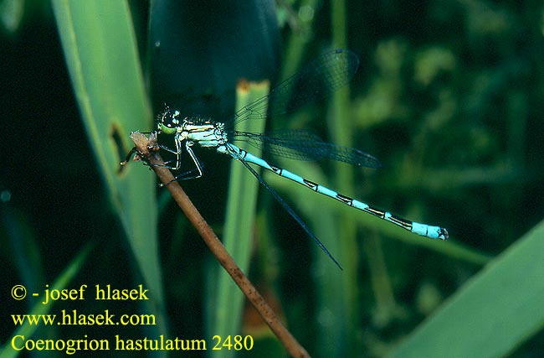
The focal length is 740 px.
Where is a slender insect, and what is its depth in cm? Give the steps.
Location: (284, 140)
Edges: (166, 107), (445, 230)
Span in the image = sqrt((445 - 166)^2 + (230 - 107)^2) = 305 px
True span: about 3.2 cm
Depth = focal length * true span / span in the image = 740 * 3.2 / 305 = 7.8 cm
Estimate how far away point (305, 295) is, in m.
0.096
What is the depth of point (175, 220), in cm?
6.8
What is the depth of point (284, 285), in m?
0.097
